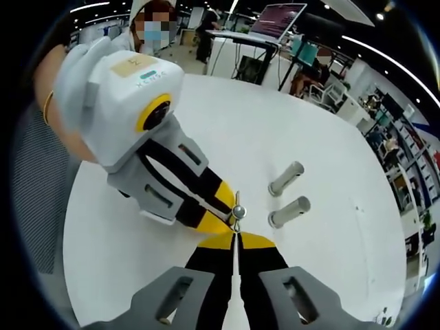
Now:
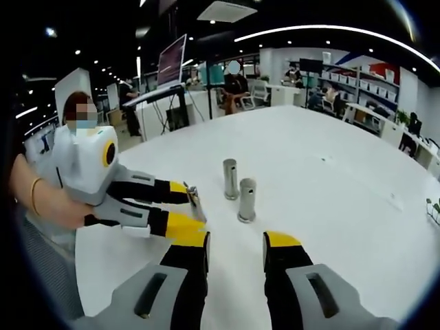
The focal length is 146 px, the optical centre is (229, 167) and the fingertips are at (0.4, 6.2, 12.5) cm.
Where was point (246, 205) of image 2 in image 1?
[285, 216]
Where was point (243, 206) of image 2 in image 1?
[281, 214]
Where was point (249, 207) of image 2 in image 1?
[286, 219]
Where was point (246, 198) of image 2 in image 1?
[292, 213]
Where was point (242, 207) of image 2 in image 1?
[280, 214]
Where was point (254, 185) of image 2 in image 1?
[308, 209]
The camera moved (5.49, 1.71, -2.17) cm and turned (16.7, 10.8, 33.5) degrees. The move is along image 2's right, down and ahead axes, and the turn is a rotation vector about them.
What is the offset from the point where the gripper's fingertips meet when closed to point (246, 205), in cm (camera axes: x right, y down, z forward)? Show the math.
Match in image 1: (285, 216)
Lens distortion: too large to triangulate
Depth by eye ≈ 17.7 cm
Right of the camera ≈ 2.2 cm
Down from the camera ≈ 4.7 cm
From the fingertips = (right, down, depth) - fingertips = (2.2, 4.7, 17.7) - (0.4, 6.2, 12.5) = (1.8, -1.5, 5.2) cm
If I closed now, would that point be between the fingertips? no
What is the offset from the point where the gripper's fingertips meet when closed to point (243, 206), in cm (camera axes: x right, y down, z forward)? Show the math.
Match in image 1: (281, 214)
Lens distortion: too large to triangulate
Depth by eye ≈ 18.3 cm
Right of the camera = (x - centre x) × depth / focal length = (243 - 229) × 18.3 / 146 = 1.8 cm
Down from the camera = (y - centre y) × depth / focal length = (206 - 167) × 18.3 / 146 = 4.9 cm
From the fingertips = (right, down, depth) - fingertips = (1.8, 4.9, 18.3) - (0.4, 6.2, 12.5) = (1.4, -1.3, 5.8) cm
If I closed now, would that point be between the fingertips? no
